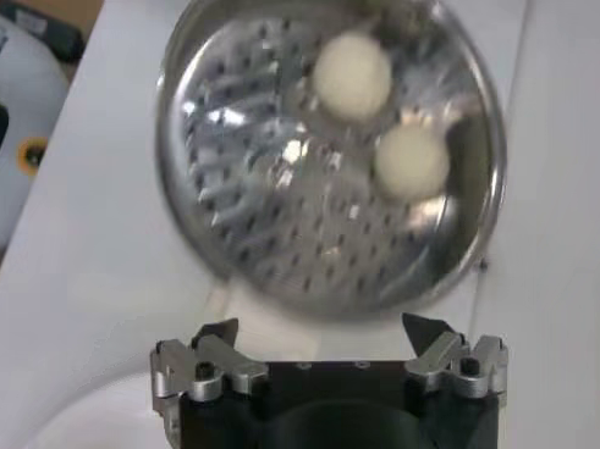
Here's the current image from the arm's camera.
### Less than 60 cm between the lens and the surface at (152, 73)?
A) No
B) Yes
B) Yes

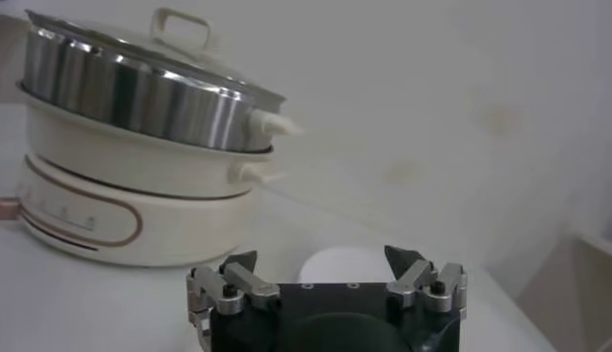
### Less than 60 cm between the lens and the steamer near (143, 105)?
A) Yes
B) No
A) Yes

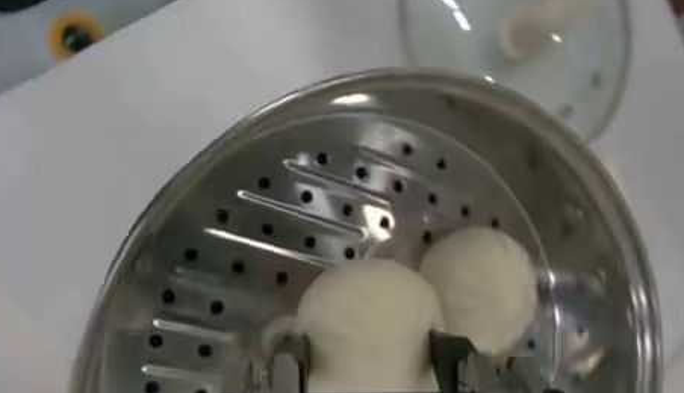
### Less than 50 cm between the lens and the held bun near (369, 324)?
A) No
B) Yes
B) Yes

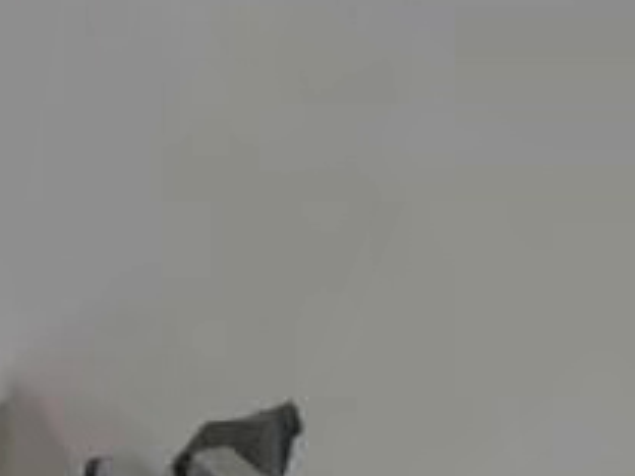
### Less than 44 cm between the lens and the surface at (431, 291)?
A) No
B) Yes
A) No

